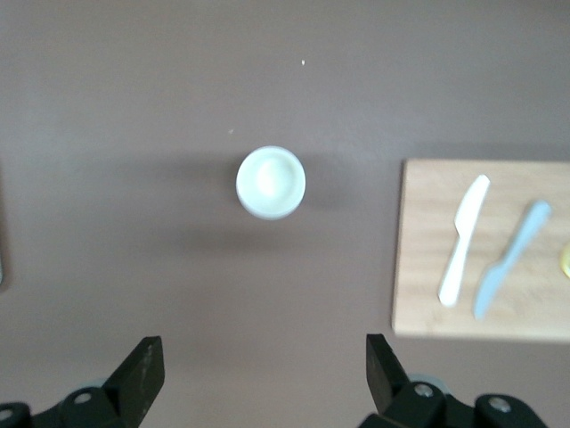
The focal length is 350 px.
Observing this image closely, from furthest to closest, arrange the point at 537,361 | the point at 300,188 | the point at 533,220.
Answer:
1. the point at 537,361
2. the point at 533,220
3. the point at 300,188

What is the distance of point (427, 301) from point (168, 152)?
0.403 meters

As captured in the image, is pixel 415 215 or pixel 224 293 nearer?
pixel 415 215

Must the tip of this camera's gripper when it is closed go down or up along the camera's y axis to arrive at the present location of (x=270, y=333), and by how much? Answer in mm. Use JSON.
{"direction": "down", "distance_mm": 109}

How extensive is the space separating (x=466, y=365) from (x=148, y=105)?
1.864ft

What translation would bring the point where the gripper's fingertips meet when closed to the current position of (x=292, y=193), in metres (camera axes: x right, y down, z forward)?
(0.017, -0.087, 0.253)

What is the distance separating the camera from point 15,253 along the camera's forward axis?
1.617 ft

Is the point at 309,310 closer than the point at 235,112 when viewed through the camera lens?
No

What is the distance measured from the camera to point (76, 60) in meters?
0.447

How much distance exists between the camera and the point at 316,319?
48.8 centimetres

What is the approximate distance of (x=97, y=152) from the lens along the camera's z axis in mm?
465

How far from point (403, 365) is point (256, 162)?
35.4 centimetres

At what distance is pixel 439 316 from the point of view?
469 mm

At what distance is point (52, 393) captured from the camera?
0.526 m

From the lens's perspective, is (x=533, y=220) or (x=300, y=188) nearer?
(x=300, y=188)

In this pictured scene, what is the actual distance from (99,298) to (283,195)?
31.5 cm

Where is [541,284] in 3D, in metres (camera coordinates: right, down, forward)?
(0.339, 0.093, 0.456)

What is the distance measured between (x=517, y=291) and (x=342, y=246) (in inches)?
9.54

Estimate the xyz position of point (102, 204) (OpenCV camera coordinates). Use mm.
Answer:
(-256, -15, 476)

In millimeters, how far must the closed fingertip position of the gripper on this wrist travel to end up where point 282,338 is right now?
351

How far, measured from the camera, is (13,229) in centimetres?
48.7

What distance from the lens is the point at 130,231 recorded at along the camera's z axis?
48.0cm

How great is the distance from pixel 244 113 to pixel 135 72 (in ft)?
0.497

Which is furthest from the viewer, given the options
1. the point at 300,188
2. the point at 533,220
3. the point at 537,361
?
the point at 537,361

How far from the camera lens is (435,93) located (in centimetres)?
43.4

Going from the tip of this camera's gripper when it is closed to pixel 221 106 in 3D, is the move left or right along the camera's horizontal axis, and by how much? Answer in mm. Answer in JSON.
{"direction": "left", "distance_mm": 75}

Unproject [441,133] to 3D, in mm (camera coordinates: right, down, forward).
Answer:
(198, -106, 441)
